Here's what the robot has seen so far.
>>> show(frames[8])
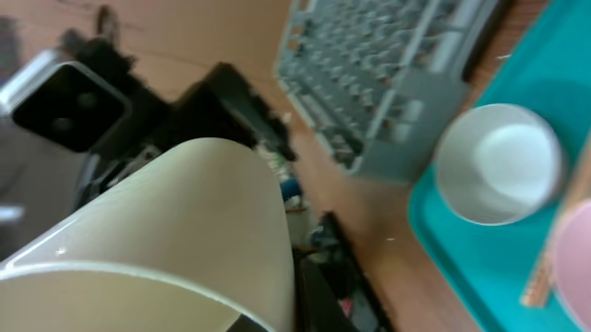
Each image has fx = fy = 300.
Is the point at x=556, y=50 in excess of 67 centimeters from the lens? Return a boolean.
false

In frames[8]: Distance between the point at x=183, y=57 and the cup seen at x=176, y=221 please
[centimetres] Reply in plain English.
Estimated: 92.1 centimeters.

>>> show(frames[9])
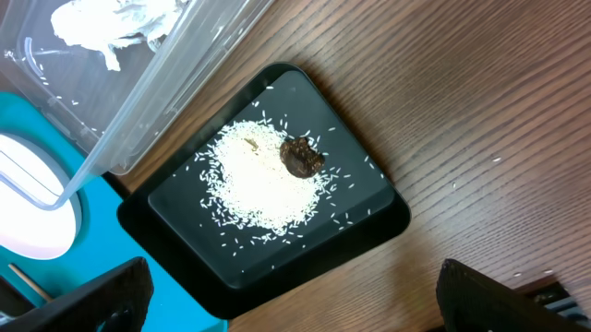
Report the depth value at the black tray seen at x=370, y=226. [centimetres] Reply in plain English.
It's roughly 30.6 centimeters from the lens.

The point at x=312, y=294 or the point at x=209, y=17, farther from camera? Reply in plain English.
Farther: the point at x=312, y=294

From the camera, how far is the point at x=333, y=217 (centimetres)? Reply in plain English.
It's about 31.9 centimeters away.

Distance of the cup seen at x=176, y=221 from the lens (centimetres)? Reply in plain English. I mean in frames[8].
Maybe 5.9 centimeters.

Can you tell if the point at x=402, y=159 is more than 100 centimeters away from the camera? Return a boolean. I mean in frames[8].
false

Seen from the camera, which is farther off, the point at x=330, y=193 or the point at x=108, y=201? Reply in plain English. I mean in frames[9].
The farther one is the point at x=108, y=201.

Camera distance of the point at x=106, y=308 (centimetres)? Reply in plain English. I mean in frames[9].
Its depth is about 7.4 centimeters.

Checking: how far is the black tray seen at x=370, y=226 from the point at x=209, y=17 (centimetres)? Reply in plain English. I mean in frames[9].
It's about 23.8 centimeters.

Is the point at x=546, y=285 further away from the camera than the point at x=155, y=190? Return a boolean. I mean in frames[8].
true

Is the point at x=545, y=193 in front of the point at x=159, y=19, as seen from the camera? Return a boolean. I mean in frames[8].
true

